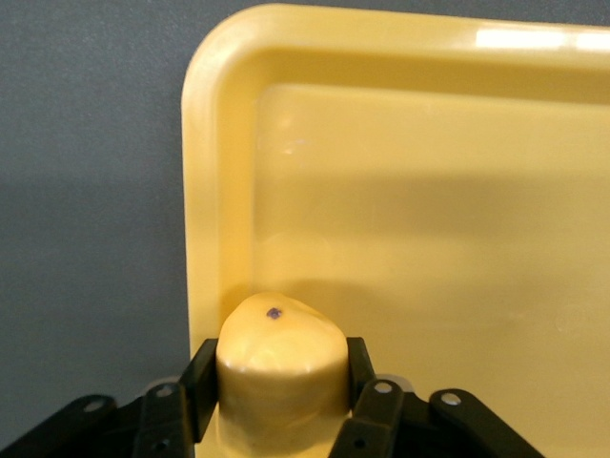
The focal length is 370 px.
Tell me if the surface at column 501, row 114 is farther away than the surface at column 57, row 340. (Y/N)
N

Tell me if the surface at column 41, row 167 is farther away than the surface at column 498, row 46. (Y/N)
Y

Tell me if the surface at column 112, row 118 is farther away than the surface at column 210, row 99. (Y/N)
Y

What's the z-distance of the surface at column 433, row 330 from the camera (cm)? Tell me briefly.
Roughly 20.5 centimeters.

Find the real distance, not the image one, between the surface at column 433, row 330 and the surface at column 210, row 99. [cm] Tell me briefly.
16.4 centimeters

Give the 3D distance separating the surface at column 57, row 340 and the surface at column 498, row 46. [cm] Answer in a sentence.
I get 26.3 centimeters.

